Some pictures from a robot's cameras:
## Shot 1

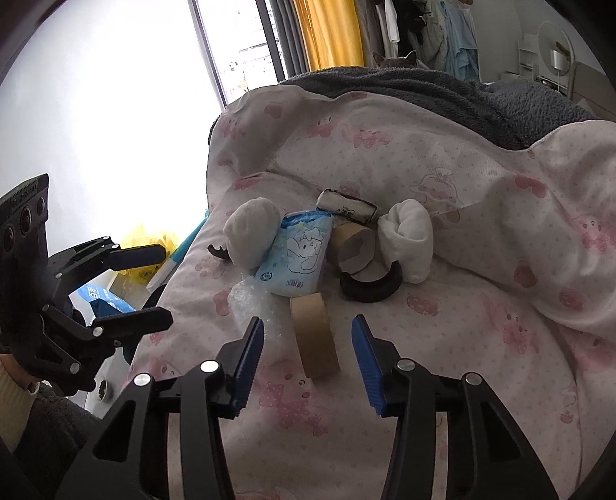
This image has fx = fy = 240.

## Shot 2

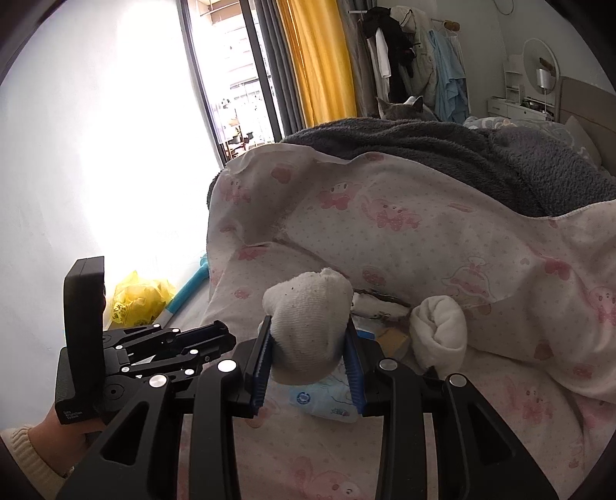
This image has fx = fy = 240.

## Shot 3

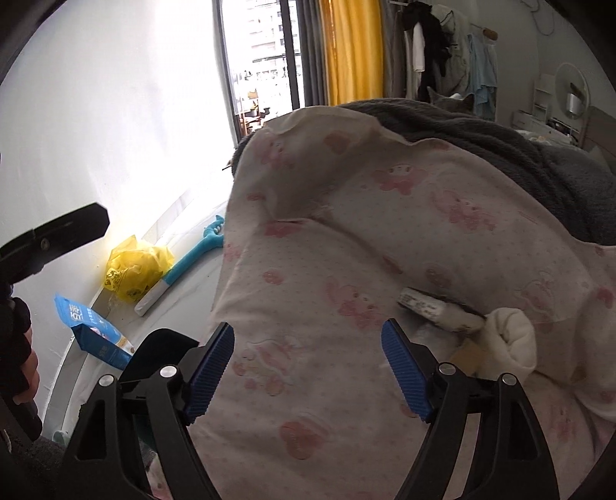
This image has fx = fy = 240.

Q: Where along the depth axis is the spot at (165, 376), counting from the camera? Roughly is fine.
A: 0.06 m.
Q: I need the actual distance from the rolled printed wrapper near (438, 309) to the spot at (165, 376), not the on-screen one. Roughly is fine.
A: 0.16 m.
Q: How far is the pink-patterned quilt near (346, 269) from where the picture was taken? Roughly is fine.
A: 0.26 m.
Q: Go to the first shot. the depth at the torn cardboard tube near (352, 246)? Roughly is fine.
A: 0.20 m.
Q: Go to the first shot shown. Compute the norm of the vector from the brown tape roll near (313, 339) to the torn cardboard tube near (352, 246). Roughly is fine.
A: 0.10 m.
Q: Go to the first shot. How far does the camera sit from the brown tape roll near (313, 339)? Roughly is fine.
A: 0.13 m.
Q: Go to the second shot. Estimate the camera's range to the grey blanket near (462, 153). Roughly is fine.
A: 0.25 m.
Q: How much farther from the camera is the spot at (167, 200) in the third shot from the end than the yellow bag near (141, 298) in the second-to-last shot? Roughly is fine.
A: 0.45 m.
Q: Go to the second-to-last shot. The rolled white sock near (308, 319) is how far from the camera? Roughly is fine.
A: 0.10 m.
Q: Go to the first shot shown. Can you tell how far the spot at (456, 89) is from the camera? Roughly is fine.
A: 0.24 m.
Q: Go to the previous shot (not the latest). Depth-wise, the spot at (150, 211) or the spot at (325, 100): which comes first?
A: The spot at (150, 211).
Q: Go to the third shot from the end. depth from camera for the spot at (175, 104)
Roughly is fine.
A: 1.24 m.
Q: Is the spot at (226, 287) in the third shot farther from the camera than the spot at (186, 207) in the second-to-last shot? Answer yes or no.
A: No.
